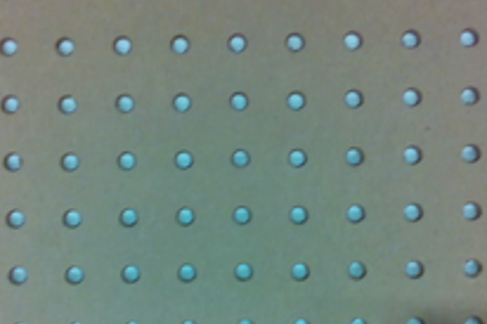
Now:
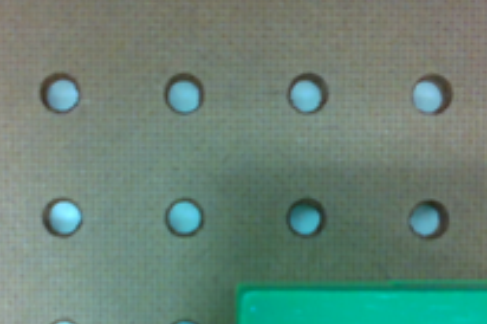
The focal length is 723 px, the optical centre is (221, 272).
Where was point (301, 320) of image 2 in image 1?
out of view
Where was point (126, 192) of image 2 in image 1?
out of view
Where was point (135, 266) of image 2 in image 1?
out of view
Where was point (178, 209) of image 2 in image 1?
out of view
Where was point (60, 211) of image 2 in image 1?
out of view
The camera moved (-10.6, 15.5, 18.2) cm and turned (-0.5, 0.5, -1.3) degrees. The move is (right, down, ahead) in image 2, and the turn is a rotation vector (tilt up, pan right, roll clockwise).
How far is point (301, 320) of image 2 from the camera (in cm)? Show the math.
In image 1: out of view, so can't triangulate
Depth by eye ≈ 11.3 cm
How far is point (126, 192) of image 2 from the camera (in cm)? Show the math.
In image 1: out of view, so can't triangulate
Depth by eye ≈ 14.6 cm
